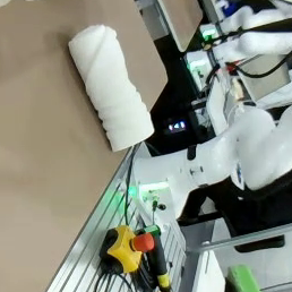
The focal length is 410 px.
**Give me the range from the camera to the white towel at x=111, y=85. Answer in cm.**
65.7

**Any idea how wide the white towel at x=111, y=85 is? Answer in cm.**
7.3

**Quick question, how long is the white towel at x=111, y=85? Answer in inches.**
8.1

